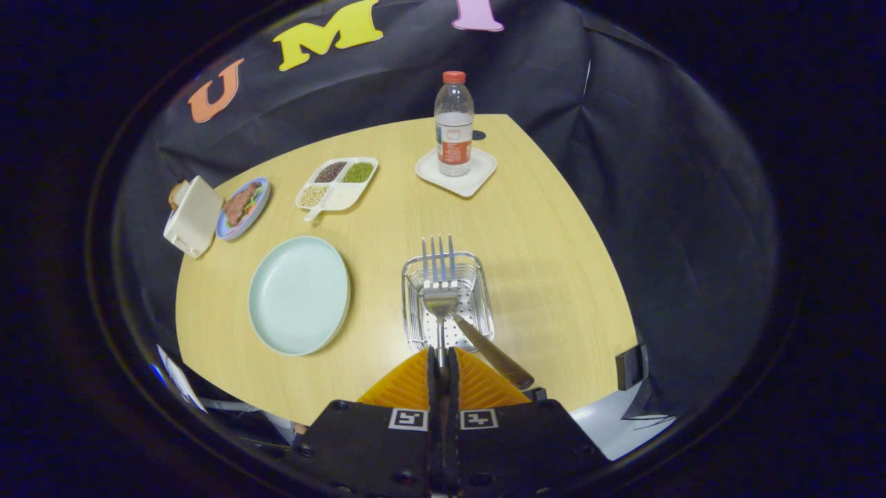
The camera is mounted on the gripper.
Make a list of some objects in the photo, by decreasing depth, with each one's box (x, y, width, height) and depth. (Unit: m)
- white square plate: [415, 148, 82, 50]; 0.423 m
- white divided tray: [296, 157, 82, 64]; 0.382 m
- light blue plate: [248, 237, 102, 119]; 0.290 m
- plastic bottle: [434, 71, 40, 105]; 0.271 m
- metal wire basket: [401, 251, 93, 101]; 0.260 m

